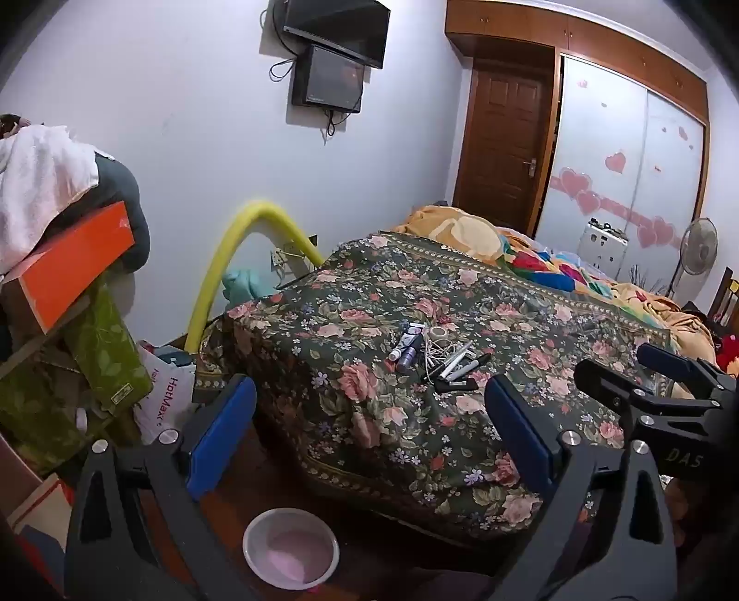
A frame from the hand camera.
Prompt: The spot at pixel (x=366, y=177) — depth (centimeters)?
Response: 165 cm

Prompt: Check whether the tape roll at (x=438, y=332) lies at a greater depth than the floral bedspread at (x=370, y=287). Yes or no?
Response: no

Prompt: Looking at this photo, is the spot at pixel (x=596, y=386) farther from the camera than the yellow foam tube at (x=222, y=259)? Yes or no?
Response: no

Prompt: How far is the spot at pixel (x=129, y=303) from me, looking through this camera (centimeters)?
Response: 72 cm

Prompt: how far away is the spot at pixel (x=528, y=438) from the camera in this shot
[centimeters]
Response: 7 cm

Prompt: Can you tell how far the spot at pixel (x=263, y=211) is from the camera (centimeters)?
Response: 107 cm

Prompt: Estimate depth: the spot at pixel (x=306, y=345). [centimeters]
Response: 42 cm

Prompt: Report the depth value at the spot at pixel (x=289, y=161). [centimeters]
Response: 113 cm

